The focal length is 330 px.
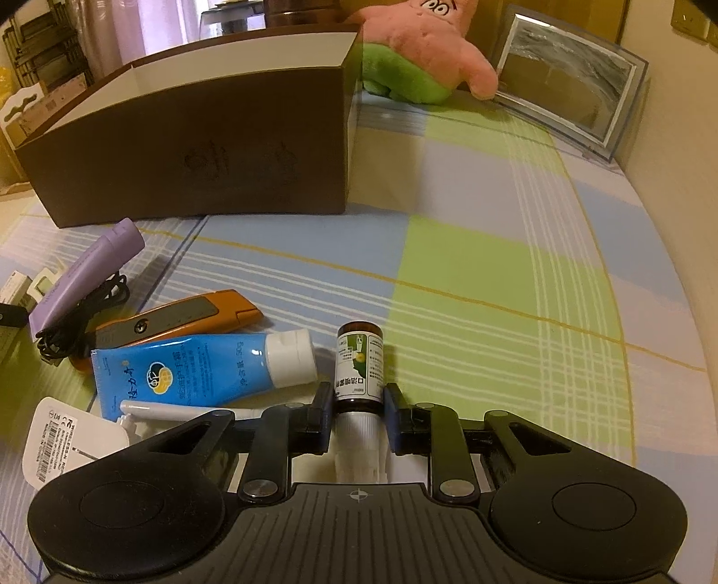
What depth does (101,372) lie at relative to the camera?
157 mm

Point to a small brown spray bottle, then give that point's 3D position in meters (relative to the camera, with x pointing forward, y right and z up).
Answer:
(359, 366), at (0.137, 0.000, -0.023)

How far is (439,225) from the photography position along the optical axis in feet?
0.818

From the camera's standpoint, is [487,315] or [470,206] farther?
[470,206]

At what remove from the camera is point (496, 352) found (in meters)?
0.188

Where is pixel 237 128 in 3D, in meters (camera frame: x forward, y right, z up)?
(0.191, -0.081, 0.122)

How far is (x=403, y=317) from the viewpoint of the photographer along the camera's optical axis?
0.202m

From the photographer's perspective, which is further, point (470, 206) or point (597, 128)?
point (597, 128)

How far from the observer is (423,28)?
298 mm

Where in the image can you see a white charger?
[59, 436]

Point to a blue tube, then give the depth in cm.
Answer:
(198, 366), 16.2 cm

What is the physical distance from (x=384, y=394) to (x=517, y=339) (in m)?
0.109

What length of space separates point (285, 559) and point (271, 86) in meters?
0.219

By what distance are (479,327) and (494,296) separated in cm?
2.9

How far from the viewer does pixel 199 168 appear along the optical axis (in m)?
0.217

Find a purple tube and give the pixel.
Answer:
(85,270)

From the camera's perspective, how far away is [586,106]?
312 mm

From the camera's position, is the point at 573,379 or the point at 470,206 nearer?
the point at 573,379

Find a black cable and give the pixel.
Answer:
[76, 315]

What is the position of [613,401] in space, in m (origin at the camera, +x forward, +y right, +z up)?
(0.164, 0.163, -0.058)

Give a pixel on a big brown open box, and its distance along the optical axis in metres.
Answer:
[193, 153], 0.205 metres

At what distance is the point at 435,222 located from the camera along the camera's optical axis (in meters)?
0.251

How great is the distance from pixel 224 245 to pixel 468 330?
0.608 feet
